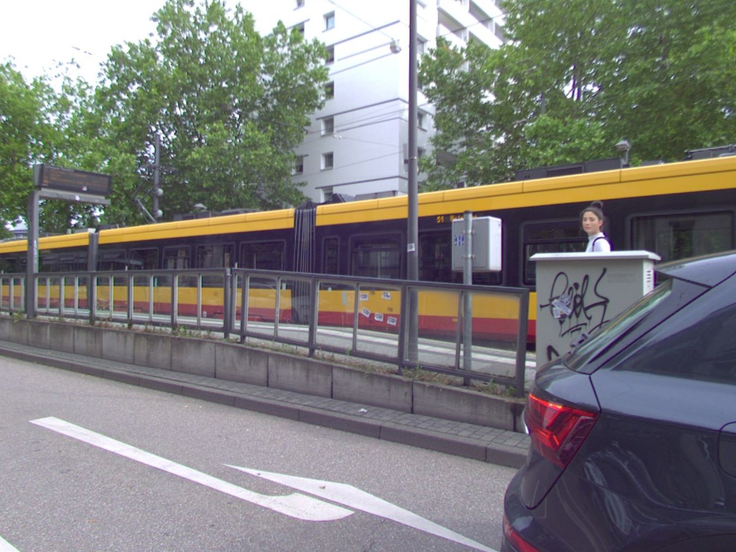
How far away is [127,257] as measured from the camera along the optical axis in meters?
23.2

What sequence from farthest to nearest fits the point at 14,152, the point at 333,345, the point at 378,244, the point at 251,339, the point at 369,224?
the point at 14,152
the point at 378,244
the point at 369,224
the point at 251,339
the point at 333,345

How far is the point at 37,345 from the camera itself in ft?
33.5

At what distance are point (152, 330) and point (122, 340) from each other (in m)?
0.57

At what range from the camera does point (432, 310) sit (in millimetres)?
11804

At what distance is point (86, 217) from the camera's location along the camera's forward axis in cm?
3521

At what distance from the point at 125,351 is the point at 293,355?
141 inches

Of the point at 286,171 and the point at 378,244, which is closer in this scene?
the point at 378,244

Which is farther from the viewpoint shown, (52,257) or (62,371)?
(52,257)

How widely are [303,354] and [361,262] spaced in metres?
9.41

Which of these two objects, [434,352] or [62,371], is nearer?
[434,352]

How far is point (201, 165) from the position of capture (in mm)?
37330

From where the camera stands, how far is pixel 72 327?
9334 millimetres

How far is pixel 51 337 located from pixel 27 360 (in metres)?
0.66

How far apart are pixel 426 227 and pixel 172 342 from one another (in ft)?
21.0

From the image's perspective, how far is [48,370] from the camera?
870 centimetres

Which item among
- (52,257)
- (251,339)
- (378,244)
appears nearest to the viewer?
(251,339)

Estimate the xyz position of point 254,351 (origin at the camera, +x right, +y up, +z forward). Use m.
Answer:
(-1.39, -0.90, 6.60)

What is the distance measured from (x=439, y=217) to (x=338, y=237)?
264cm

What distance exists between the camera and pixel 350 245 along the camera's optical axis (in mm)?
13178

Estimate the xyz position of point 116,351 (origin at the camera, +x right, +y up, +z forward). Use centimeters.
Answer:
(-409, -119, 851)

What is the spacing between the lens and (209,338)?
7312 millimetres

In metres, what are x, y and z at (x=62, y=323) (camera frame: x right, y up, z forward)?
(-5.73, -0.87, 9.74)
